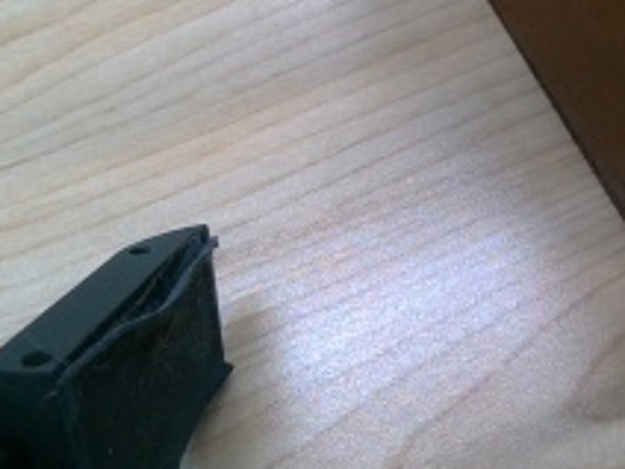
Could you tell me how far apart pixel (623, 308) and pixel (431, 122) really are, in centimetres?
I'd say 4.8 centimetres.
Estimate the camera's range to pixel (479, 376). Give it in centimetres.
I'd say 9.5 centimetres.
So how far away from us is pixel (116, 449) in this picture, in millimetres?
Maybe 69 millimetres.
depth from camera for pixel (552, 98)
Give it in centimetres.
Depth: 11.3 centimetres.
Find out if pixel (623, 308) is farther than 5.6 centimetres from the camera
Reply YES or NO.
YES.
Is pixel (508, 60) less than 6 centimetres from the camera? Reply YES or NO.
NO.
